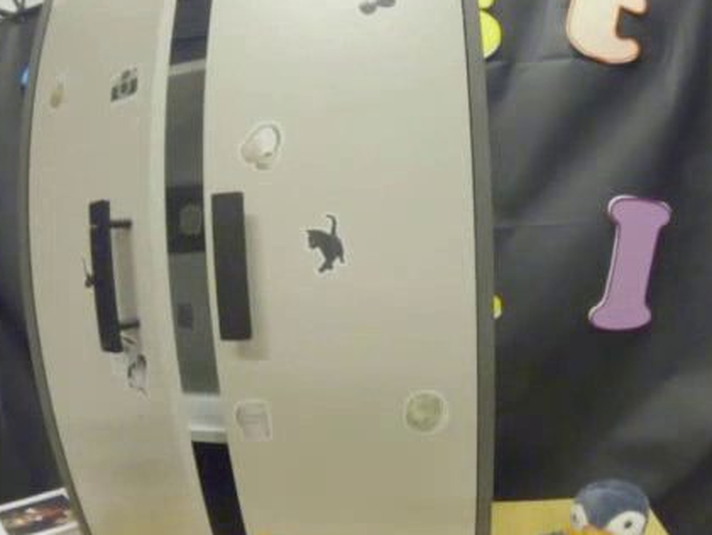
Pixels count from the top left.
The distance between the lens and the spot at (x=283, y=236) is 0.468 meters.
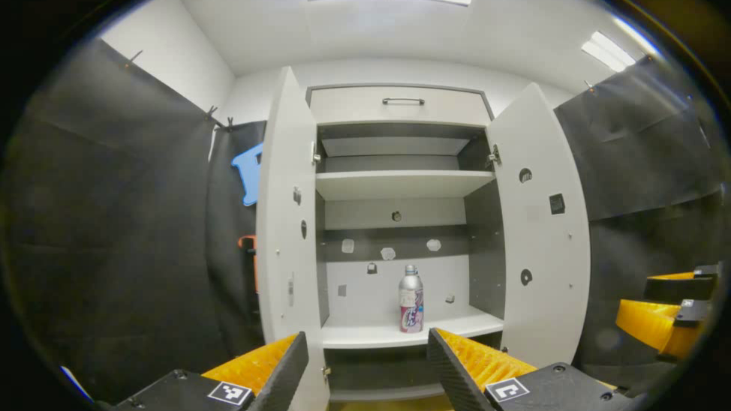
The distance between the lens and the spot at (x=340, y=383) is 0.475 meters.
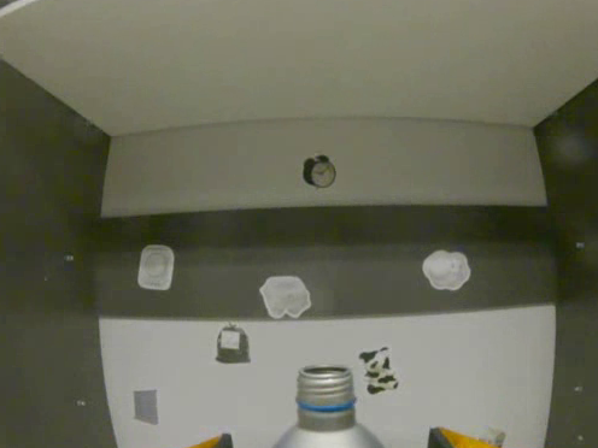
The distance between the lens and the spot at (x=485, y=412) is 0.297 meters.
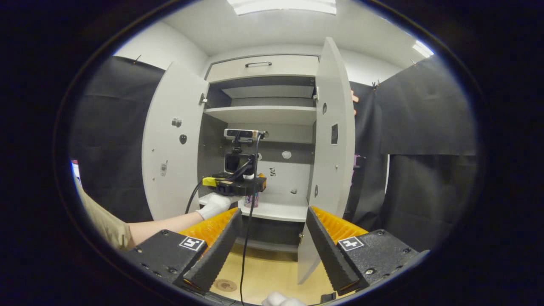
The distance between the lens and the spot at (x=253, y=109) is 0.483 meters.
